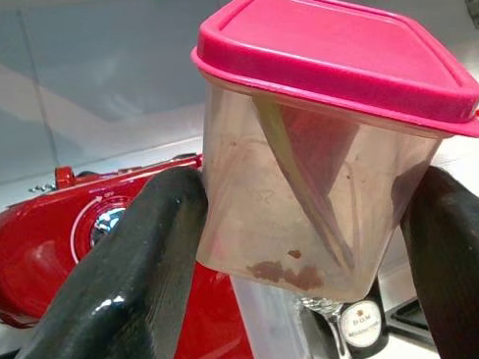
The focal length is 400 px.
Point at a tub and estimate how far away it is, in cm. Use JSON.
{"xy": [332, 141], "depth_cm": 8.1}
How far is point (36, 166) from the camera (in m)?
0.514
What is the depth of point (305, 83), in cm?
7.2
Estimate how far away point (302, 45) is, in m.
0.077
